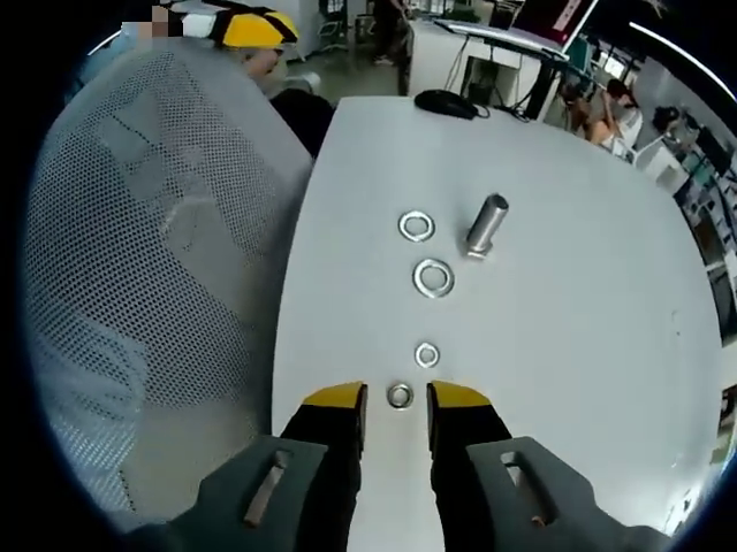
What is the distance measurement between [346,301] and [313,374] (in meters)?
0.065

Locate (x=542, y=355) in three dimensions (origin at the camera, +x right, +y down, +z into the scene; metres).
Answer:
(0.139, 0.072, 0.175)

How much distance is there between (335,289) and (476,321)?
0.121 m

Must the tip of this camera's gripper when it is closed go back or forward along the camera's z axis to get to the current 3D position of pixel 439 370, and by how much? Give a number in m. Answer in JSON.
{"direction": "forward", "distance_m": 0.045}

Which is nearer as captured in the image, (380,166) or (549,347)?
(549,347)

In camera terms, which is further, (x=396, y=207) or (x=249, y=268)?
(x=396, y=207)

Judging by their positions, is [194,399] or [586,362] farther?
[586,362]

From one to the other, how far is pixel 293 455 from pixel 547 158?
0.465 m

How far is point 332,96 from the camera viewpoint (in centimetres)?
188.5

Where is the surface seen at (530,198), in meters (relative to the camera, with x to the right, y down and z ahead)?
(0.182, -0.097, 0.258)

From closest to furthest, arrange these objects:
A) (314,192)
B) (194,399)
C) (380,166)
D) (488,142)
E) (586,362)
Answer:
1. (194,399)
2. (586,362)
3. (314,192)
4. (380,166)
5. (488,142)

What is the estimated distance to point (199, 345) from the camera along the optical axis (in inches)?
5.80

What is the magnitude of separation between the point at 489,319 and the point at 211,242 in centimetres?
24.8

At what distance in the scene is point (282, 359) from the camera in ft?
0.574

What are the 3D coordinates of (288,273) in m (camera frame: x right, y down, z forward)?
(-0.088, -0.002, 0.209)

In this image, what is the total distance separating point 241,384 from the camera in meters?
0.178

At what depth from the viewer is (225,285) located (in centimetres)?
18.3

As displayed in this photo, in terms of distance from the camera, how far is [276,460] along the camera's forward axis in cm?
5.1

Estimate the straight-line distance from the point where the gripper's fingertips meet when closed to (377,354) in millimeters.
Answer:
54

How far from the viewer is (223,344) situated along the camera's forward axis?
0.563ft

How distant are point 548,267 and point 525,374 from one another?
115 millimetres

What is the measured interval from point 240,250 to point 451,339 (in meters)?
0.207

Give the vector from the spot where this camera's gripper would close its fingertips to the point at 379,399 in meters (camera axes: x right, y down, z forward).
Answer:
(-0.016, 0.037, 0.036)

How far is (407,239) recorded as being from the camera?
22.5 cm

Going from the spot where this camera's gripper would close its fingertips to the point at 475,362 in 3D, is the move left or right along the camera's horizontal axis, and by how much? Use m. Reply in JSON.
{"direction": "right", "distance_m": 0.059}

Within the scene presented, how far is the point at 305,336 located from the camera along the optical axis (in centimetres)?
18.4

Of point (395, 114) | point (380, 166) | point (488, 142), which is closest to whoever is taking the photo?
point (380, 166)
